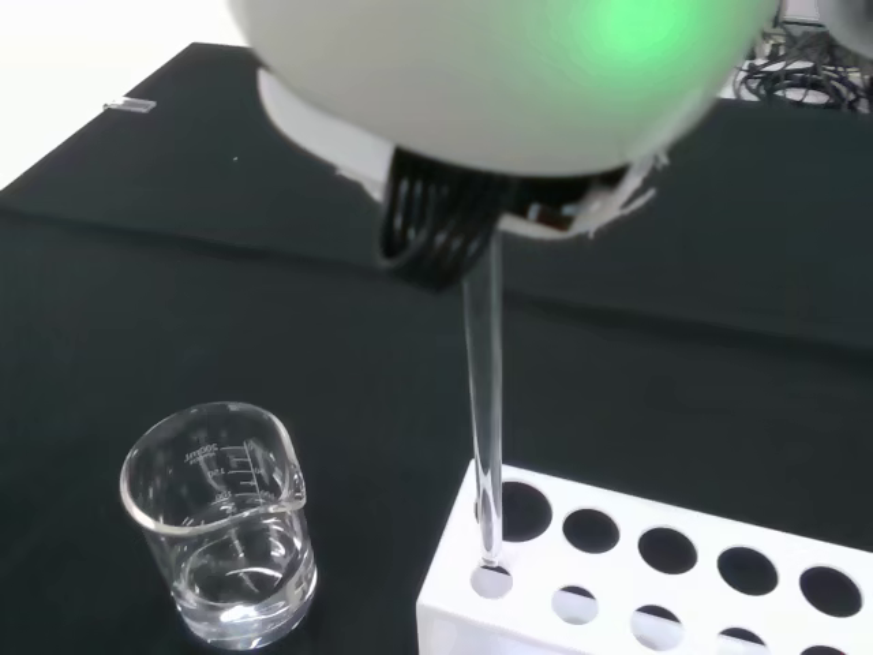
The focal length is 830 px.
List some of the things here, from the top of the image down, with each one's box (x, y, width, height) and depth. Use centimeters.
- glass beaker: [120, 403, 196, 247], 39.6 cm
- white test tube rack: [417, 465, 456, 190], 31.7 cm

